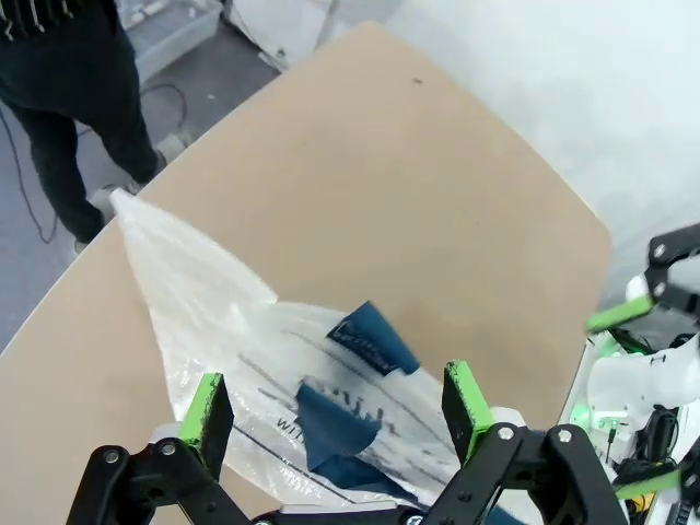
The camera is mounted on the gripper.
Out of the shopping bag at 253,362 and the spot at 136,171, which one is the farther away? the spot at 136,171
